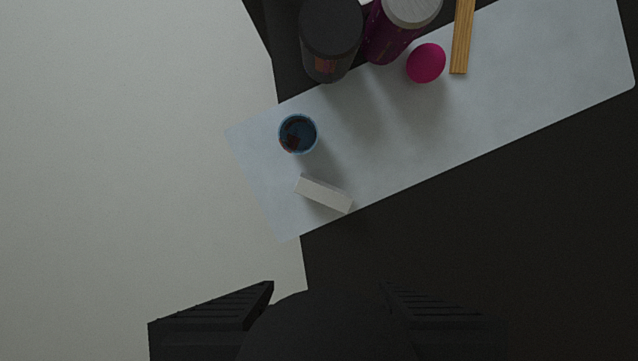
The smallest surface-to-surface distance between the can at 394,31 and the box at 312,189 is 8 inches.
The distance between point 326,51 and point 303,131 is 5 inches.
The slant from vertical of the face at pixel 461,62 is 90°.
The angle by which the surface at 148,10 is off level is 0°.
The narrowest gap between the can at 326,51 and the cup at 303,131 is 2 inches.
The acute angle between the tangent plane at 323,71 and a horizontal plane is 90°.
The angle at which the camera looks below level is 82°.
